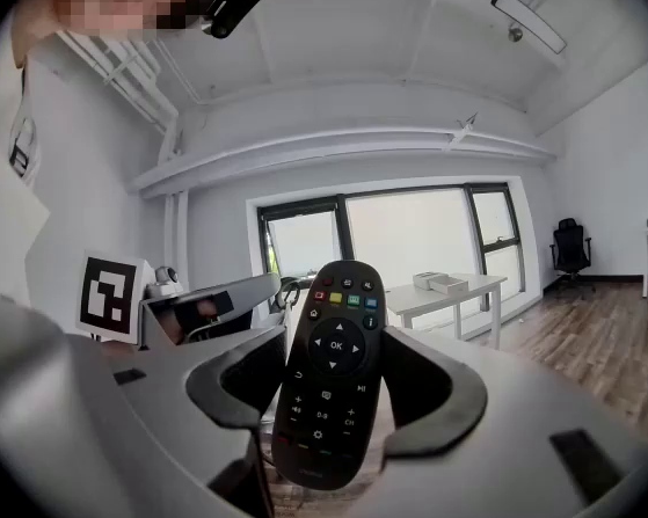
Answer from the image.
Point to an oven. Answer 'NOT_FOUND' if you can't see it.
NOT_FOUND

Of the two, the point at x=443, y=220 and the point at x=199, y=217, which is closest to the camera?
the point at x=199, y=217

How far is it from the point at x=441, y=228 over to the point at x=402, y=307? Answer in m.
roughly 1.4 meters

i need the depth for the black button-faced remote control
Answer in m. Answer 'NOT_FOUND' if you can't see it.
roughly 0.1 meters

